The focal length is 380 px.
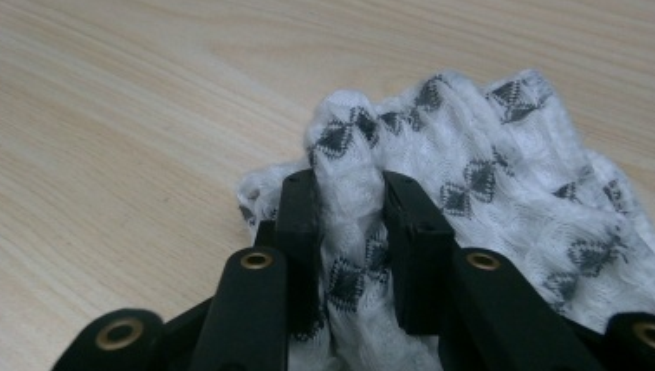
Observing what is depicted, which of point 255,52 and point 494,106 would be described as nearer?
point 494,106

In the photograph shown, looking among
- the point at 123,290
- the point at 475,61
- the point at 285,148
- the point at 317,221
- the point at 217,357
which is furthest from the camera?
the point at 475,61

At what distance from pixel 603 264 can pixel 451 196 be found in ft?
0.121

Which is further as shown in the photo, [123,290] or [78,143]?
[78,143]

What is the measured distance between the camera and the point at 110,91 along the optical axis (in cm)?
14.6

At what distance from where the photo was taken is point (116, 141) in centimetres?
13.4

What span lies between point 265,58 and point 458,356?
12.9 cm

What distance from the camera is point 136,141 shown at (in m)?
0.134

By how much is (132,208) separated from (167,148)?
0.025 meters

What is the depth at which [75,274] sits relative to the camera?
0.364 ft

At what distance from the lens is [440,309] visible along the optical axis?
0.252 ft

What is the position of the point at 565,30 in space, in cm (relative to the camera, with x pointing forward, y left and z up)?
(16.1, -10.1, 6.6)

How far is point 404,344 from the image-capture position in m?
0.081

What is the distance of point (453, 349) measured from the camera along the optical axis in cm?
7.1

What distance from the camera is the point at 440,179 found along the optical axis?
103mm

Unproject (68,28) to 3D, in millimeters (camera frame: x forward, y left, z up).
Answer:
(165, 119, 72)

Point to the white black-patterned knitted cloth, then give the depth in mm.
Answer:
(499, 195), 98 mm

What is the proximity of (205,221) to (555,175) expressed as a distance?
0.101 meters
